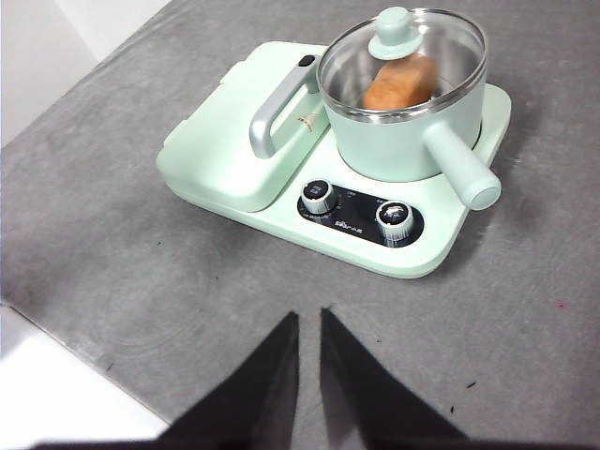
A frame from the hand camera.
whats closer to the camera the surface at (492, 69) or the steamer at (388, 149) the steamer at (388, 149)
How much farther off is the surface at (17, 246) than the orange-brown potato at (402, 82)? 8.5 inches
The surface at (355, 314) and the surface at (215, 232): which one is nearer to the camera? the surface at (355, 314)
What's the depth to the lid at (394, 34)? 14.4 inches
